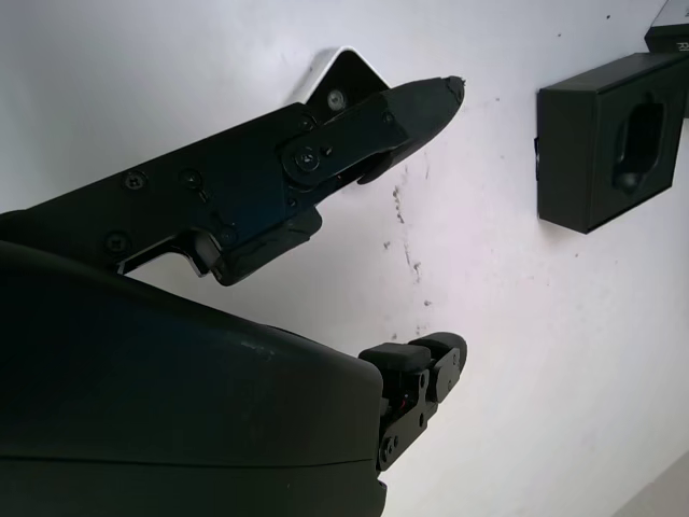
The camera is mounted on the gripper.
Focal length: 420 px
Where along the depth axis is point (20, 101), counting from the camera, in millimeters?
roughly 151mm

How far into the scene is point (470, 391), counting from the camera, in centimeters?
roughly 35.1cm

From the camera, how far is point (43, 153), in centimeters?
roughly 16.0cm

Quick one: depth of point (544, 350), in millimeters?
roughly 378mm

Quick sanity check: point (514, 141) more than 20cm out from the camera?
yes

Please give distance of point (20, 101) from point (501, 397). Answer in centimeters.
roughly 38.0cm

